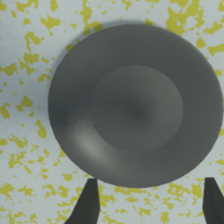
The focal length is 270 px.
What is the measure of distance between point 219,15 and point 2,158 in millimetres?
244

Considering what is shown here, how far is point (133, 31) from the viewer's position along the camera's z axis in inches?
8.11

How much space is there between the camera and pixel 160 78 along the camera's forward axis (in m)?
0.228

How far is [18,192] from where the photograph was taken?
0.979 ft

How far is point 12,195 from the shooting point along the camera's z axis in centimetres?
30.1

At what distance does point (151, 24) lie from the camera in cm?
21.7

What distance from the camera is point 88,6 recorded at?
21.9 cm

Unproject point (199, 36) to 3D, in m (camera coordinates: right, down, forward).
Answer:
(0.072, -0.062, 0.215)

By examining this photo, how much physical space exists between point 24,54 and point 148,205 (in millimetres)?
194

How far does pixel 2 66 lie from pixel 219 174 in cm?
22.9

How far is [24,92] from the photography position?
25.4 centimetres

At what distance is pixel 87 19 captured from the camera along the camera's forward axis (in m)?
0.223

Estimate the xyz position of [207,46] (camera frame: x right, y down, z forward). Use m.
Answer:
(0.079, -0.055, 0.217)

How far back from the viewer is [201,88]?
217 mm

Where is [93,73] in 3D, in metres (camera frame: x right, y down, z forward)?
(-0.015, -0.032, 0.230)
